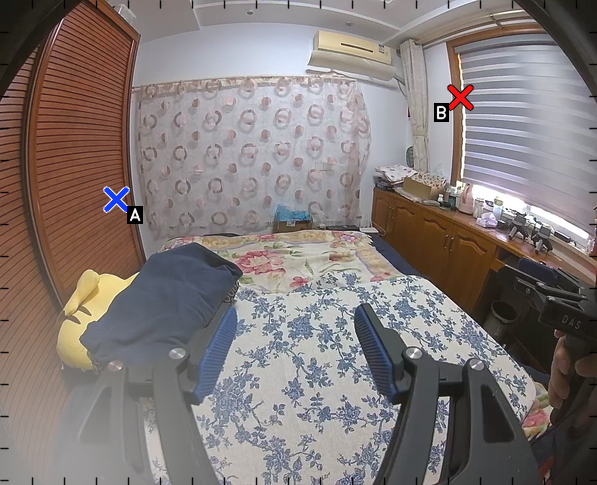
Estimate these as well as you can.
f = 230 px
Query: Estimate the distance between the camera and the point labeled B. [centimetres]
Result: 131.4 cm
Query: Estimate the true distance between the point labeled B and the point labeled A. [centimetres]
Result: 264.4 cm
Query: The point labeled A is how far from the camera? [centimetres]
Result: 88.3 cm
